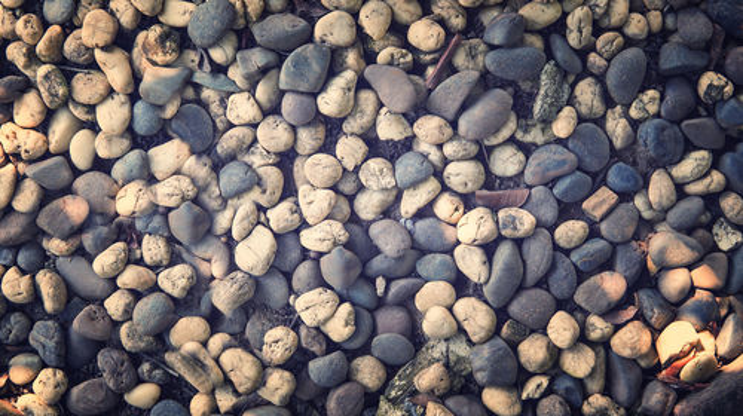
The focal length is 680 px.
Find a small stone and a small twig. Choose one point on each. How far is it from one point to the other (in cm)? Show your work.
Small stone: at (391, 86), depth ≈ 45.0 cm
Small twig: at (443, 63), depth ≈ 45.6 cm
Difference across the image ≈ 3.9 cm
Depth difference = 45.6 - 45.0 = 0.6 cm
Total distance = sqrt(difference across the image^2 + depth difference^2) = sqrt(3.9^2 + 0.6^2) = 3.9 cm
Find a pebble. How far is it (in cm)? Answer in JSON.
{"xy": [504, 274], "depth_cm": 44.7}
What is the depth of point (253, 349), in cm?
46.2
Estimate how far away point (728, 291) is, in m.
0.455
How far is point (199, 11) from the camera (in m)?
0.447
